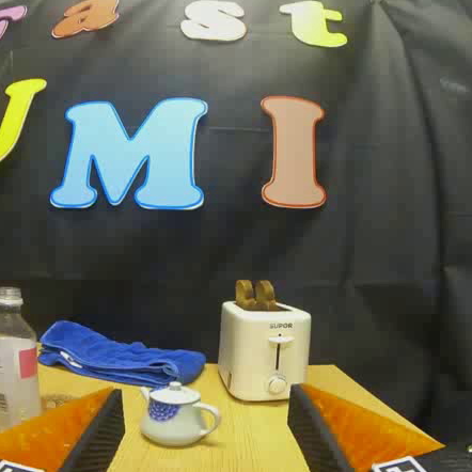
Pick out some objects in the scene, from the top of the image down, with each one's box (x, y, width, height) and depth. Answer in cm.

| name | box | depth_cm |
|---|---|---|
| brown letter I | [261, 96, 65, 112] | 74.3 |
| blue letter M | [50, 98, 157, 111] | 73.3 |
| white toaster | [218, 301, 93, 101] | 46.9 |
| blue towel | [40, 320, 165, 67] | 63.6 |
| white ceramic teapot | [140, 381, 80, 65] | 33.0 |

